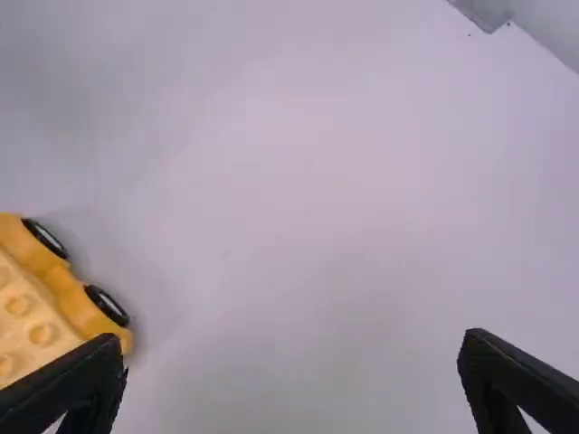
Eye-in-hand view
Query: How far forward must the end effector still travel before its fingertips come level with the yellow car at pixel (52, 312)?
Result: 43 millimeters
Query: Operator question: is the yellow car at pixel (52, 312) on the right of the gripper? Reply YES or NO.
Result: NO
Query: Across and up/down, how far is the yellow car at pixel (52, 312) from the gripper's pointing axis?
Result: 99 millimeters to the left / 24 millimeters down
